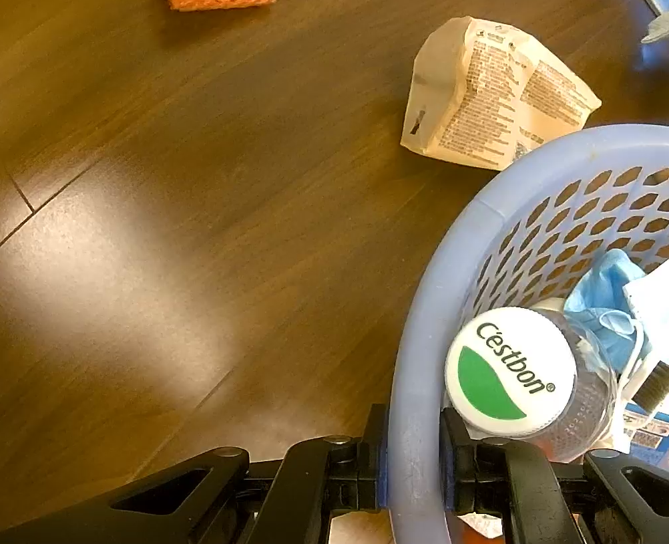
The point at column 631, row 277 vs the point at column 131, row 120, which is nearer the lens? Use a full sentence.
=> Comparing the point at column 631, row 277 and the point at column 131, row 120, the smaller distance from the camera belongs to the point at column 631, row 277.
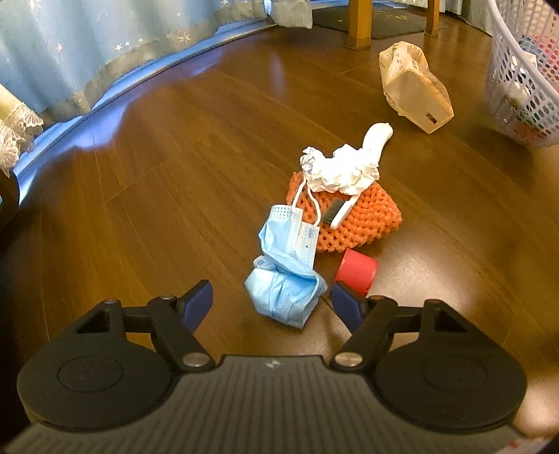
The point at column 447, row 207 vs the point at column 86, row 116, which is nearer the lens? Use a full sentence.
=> Comparing the point at column 447, row 207 and the point at column 86, row 116, the smaller distance from the camera belongs to the point at column 447, row 207.
